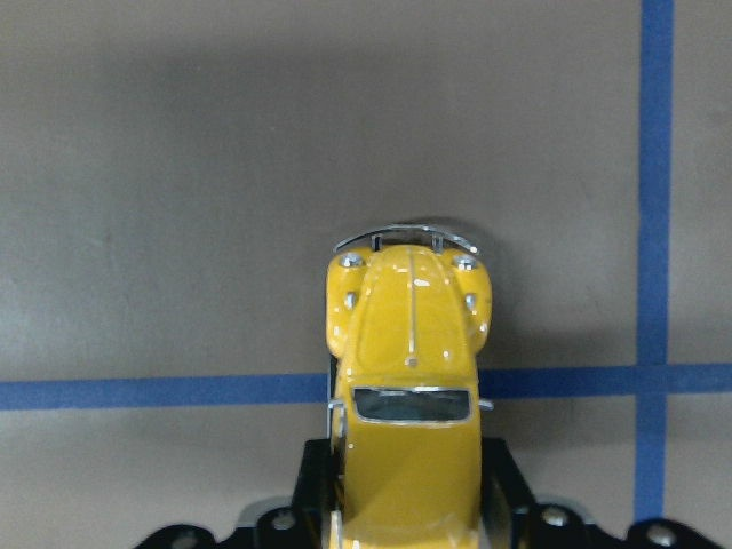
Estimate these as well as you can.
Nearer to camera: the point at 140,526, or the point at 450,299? the point at 450,299
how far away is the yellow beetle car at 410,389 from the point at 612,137 about 10.4 centimeters
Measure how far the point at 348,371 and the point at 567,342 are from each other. about 7.9 centimeters
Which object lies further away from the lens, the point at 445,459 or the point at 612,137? the point at 612,137
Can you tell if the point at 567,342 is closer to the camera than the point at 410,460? no
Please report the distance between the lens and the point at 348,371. about 14.1 centimeters
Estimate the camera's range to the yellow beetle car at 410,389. about 13.8 centimeters
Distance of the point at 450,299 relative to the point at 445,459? about 4.1 centimeters
